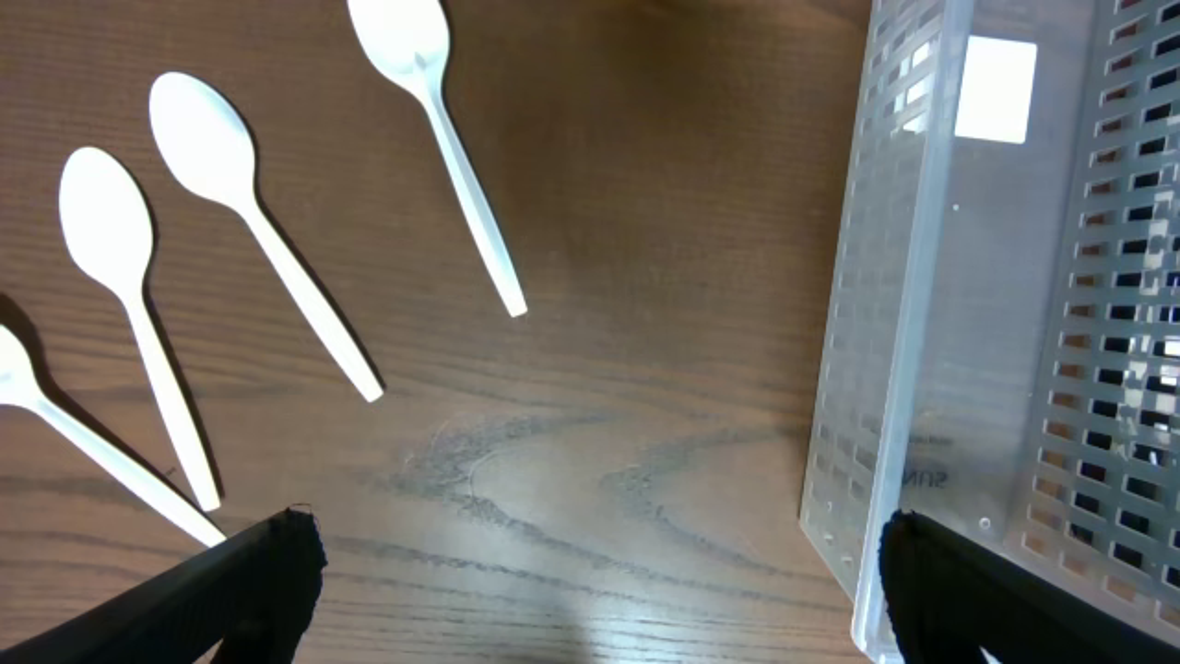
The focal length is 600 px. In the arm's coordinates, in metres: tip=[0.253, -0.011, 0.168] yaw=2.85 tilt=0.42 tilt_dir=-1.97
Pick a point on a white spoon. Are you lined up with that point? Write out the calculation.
White spoon: pixel (100, 200)
Spot straight below the gripper: (572, 390)
Gap right in the picture ≈ -0.209 m
Gap up in the picture ≈ 0.083 m
Picture right, in the arm's axes = (cos(yaw), sin(yaw)) = (cos(2.85), sin(2.85)) = (-0.958, 0.287)
Picture up, in the arm's axes = (-sin(yaw), cos(yaw)) = (-0.287, -0.958)
Move = gap right * picture right + gap up * picture up = -0.209 * (-0.958, 0.287) + 0.083 * (-0.287, -0.958) = (0.176, -0.139) m
Goal = tip + move = (0.253, -0.011) + (0.176, -0.139) = (0.429, -0.150) m
Length of the move = sqrt(0.176^2 + (-0.139)^2) = 0.224 m
Lined up (within 0.02 m)? 0.224 >= 0.02, so no
